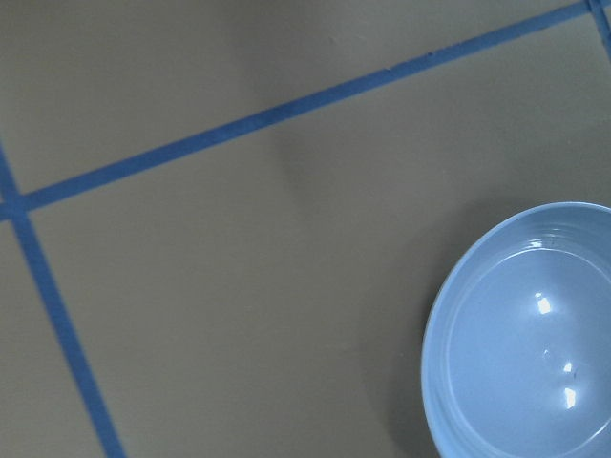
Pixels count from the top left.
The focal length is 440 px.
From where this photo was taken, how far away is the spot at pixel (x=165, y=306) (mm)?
approx. 254mm
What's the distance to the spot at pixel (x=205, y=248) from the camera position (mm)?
approx. 259mm
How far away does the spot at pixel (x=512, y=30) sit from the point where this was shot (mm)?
approx. 296mm
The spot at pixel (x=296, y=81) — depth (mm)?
approx. 270mm
